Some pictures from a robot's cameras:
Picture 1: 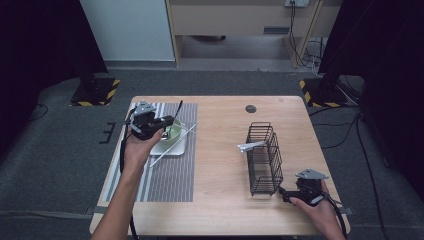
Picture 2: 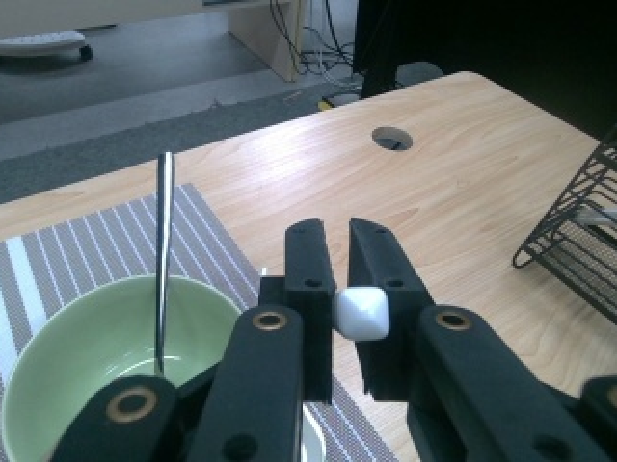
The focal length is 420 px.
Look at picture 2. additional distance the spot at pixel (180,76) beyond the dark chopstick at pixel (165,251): 1470 millimeters.
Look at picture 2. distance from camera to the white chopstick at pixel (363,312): 77 millimeters.
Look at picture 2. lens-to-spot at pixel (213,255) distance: 347 millimeters.
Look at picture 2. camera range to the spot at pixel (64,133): 1353 millimeters.
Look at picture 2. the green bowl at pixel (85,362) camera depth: 233 millimeters.
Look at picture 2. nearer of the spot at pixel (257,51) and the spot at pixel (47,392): The spot at pixel (47,392).
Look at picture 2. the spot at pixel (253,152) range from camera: 449 millimeters.
